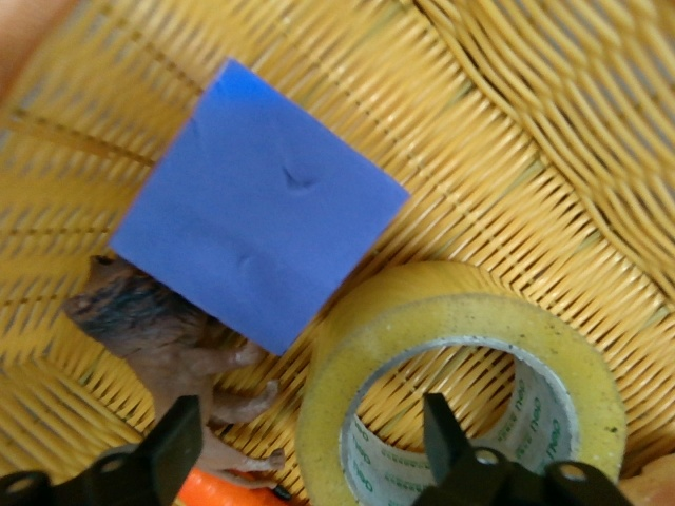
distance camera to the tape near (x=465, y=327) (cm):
12
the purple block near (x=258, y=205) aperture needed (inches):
2
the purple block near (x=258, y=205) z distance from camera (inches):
4
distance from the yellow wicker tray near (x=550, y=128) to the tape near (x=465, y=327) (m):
0.08
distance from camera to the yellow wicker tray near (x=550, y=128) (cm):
14
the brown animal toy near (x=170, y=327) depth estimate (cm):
15
